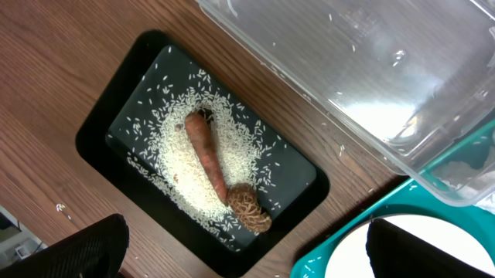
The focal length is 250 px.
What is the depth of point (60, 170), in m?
0.367
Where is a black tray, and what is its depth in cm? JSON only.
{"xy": [299, 178], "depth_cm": 31.4}
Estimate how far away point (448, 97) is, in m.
0.270
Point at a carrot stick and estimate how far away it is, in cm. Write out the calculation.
Position in the image: (196, 126)
Edges: (191, 113), (226, 203)
Size in the image = √((226 − 191)² + (203 − 113)²) = 97 px
Physical size ≈ 12.1 cm
Distance from the camera = focal length × physical size / size in the image = 250 × 12.1 / 97 = 31.2 cm
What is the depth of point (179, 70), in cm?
30.9
